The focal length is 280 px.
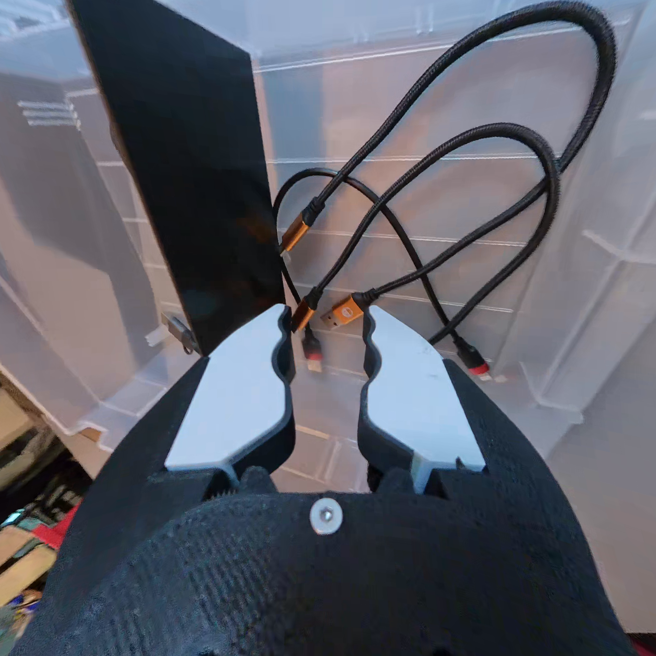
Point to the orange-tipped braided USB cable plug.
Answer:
[342, 313]

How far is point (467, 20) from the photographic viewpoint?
3.75 inches

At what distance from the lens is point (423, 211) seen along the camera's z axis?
13.2cm

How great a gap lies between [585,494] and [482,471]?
22.4 cm

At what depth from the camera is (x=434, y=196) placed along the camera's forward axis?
0.13m

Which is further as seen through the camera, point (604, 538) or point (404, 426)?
point (604, 538)

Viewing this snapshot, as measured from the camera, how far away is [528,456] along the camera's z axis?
0.06m

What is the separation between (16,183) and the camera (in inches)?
5.94

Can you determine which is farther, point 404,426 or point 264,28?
point 264,28

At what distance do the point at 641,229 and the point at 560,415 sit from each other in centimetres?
7.3

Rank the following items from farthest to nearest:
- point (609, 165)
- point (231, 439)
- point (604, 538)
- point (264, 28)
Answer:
1. point (604, 538)
2. point (264, 28)
3. point (609, 165)
4. point (231, 439)

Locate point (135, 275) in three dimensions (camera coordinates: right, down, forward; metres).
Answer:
(-0.153, -0.042, 0.219)

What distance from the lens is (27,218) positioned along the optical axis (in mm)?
158

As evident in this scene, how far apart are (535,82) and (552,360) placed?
0.10 metres

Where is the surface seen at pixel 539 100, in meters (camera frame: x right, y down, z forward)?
(0.076, -0.082, 0.100)

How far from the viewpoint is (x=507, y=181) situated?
0.12 m

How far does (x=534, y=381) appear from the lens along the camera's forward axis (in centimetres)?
11.8

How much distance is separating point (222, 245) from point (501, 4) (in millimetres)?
128
